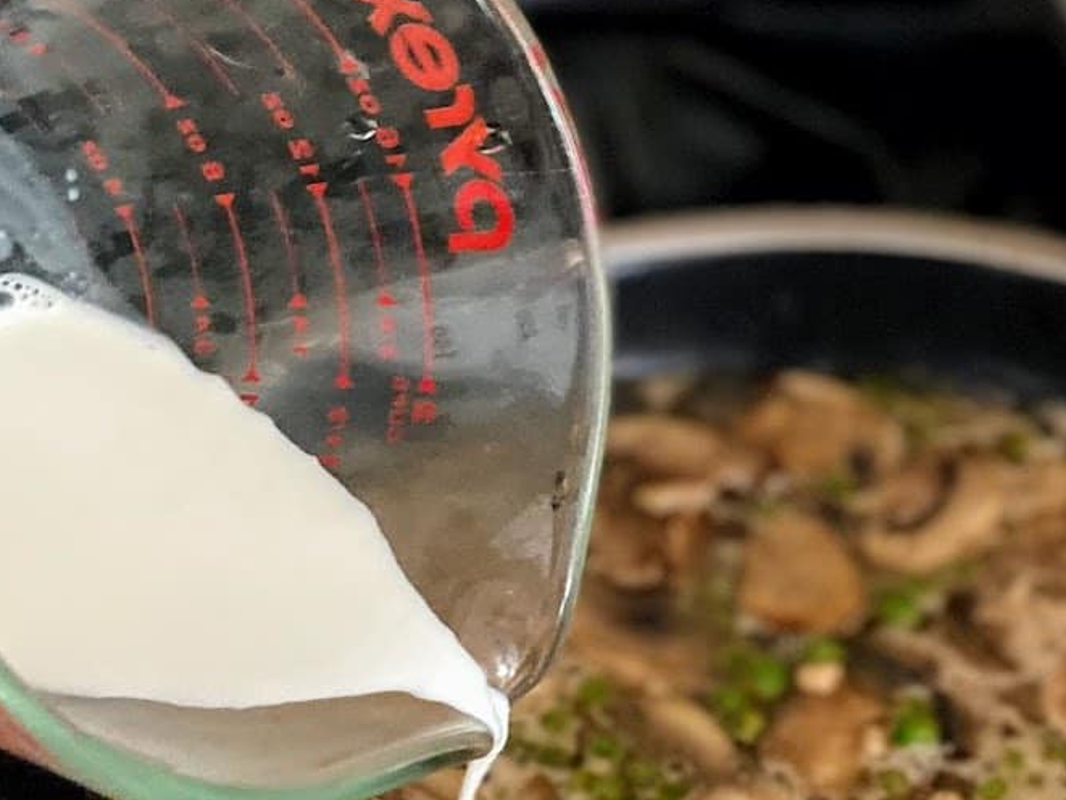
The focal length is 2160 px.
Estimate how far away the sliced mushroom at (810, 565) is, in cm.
43.7
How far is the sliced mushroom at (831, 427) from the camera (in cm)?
46.3
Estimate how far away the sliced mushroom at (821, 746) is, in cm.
40.8
